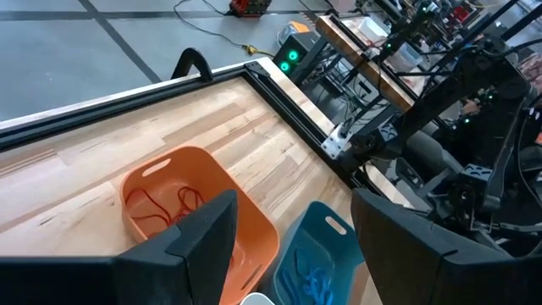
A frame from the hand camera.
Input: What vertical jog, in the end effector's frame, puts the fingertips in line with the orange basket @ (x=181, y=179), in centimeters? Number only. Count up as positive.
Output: -13.3
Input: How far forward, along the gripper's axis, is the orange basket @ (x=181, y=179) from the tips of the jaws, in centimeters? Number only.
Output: 30.7
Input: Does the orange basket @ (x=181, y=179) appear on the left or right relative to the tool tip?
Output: left
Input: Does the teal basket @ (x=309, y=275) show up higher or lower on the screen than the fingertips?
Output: lower
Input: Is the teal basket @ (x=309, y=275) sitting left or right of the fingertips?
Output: right
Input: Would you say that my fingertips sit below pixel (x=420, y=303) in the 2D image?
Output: no
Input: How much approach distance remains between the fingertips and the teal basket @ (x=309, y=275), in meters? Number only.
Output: 0.285
